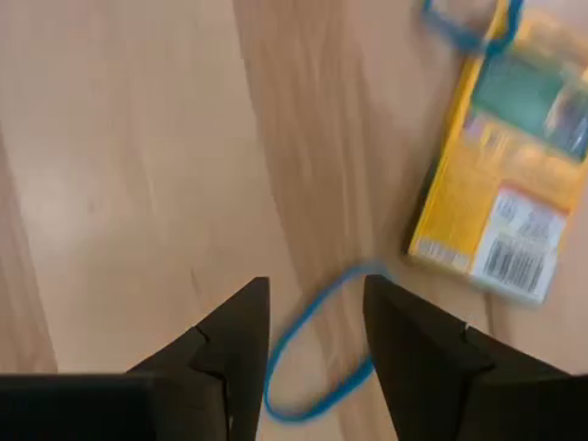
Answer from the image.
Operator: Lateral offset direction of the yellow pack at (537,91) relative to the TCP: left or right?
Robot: Right.
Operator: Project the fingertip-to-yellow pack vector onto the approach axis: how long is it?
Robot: 74 millimetres.
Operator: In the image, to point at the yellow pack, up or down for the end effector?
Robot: Up.
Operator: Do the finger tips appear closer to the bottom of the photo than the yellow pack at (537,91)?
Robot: Yes.
